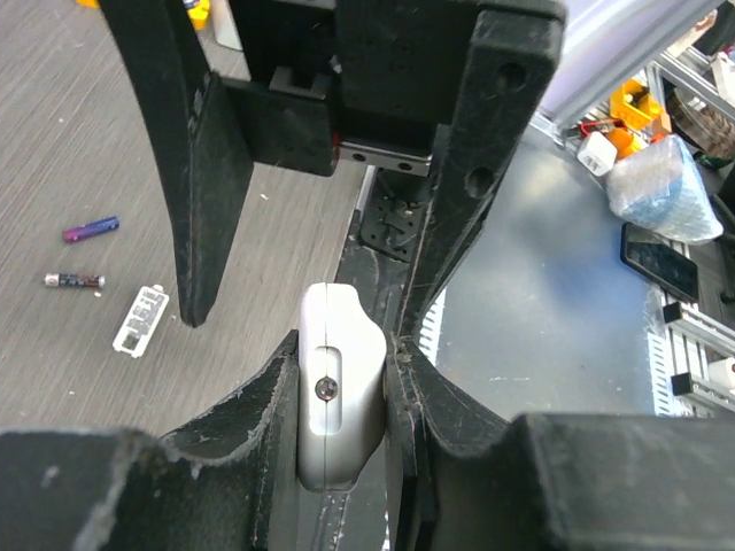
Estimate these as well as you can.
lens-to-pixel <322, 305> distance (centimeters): 11.6
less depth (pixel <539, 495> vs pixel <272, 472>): pixel <539, 495>
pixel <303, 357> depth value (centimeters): 11.3
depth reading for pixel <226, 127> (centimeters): 18.2
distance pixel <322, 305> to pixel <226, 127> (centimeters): 10.0
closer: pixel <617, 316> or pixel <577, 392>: pixel <577, 392>
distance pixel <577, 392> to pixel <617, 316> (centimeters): 16.1
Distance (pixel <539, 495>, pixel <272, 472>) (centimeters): 5.6
